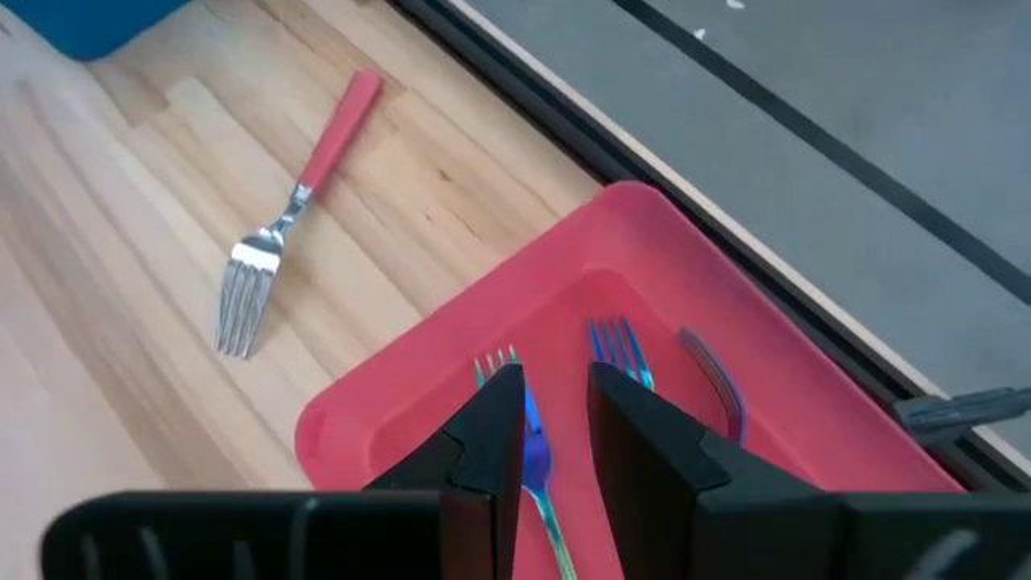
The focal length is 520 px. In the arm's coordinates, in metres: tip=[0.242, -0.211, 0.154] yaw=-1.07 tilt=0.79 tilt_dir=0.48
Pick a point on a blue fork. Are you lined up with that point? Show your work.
Blue fork: pixel (535, 469)
Spot straight below the gripper: (530, 465)
Offset right in the picture ~ 0.002 m
Offset up in the picture ~ -0.002 m
Picture right, in the arm's axes = (cos(yaw), sin(yaw)) = (cos(-1.07), sin(-1.07)) = (0.480, -0.877)
Picture up, in the arm's axes = (-sin(yaw), cos(yaw)) = (0.877, 0.480)
Move = offset right * picture right + offset up * picture up = 0.002 * (0.480, -0.877) + (-0.002) * (0.877, 0.480) = (-0.001, -0.003) m
New position = tip + move = (0.242, -0.211) + (-0.001, -0.003) = (0.241, -0.214) m
Distance to move = sqrt((-0.001)**2 + (-0.003)**2) = 0.003 m
Lined up (within 0.02 m)? 0.003 < 0.02, so yes
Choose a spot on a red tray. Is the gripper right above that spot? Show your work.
Red tray: pixel (389, 405)
Spot straight below the gripper: (530, 465)
Offset right in the picture ~ -0.071 m
Offset up in the picture ~ 0.029 m
Picture right, in the arm's axes = (cos(yaw), sin(yaw)) = (cos(-1.07), sin(-1.07)) = (0.480, -0.877)
Picture up, in the arm's axes = (-sin(yaw), cos(yaw)) = (0.877, 0.480)
Move = offset right * picture right + offset up * picture up = -0.071 * (0.480, -0.877) + 0.029 * (0.877, 0.480) = (-0.009, 0.076) m
New position = tip + move = (0.242, -0.211) + (-0.009, 0.076) = (0.233, -0.135) m
Distance to move = sqrt((-0.009)**2 + 0.076**2) = 0.077 m
Lined up (within 0.02 m)? 0.077 >= 0.02, so no
